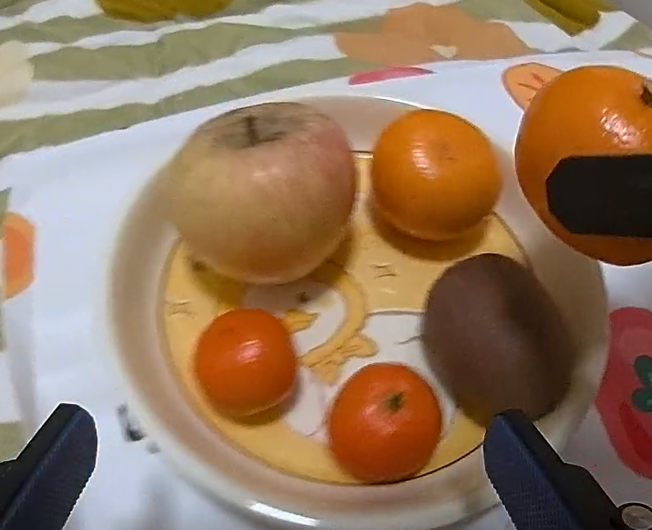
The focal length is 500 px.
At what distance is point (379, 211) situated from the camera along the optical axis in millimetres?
231

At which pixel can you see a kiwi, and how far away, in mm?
[501,336], 160 mm

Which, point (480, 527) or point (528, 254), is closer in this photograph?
point (480, 527)

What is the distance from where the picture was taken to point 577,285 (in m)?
0.188

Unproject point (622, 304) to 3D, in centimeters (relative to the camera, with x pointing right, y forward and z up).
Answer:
(14.7, 21.9, -1.9)

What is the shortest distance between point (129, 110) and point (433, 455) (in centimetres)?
55.7

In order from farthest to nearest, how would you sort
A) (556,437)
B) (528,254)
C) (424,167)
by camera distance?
(528,254) → (424,167) → (556,437)

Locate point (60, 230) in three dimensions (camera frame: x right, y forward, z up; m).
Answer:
(-0.132, 0.226, 0.018)

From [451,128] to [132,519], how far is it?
19.7 centimetres

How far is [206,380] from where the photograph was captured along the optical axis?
0.517 feet

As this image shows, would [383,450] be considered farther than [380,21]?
No

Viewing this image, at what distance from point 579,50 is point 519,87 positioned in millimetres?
508

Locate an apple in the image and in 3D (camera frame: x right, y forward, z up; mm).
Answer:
(263, 189), at (-20, 161, 25)

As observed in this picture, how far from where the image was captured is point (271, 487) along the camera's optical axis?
0.145m

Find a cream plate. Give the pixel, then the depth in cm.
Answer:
(132, 295), 18.4 cm

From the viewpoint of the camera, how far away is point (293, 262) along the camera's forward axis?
0.177 m

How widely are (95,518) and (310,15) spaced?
2.298 feet

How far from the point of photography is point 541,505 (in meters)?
0.085

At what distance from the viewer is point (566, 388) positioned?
0.161m

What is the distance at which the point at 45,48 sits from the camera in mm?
605
